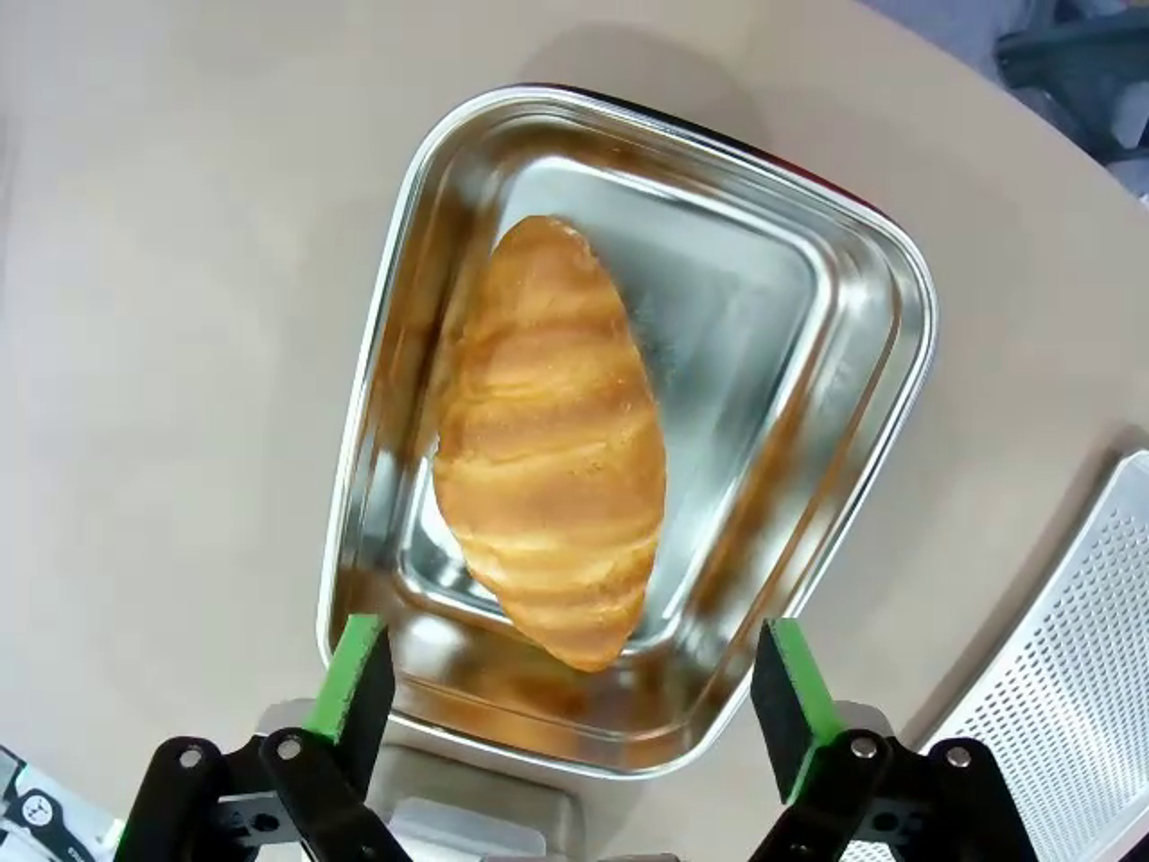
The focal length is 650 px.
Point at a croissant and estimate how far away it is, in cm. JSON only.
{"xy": [548, 512], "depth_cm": 16.8}
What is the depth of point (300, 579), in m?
0.240
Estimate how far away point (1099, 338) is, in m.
0.184
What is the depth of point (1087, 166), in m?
0.160
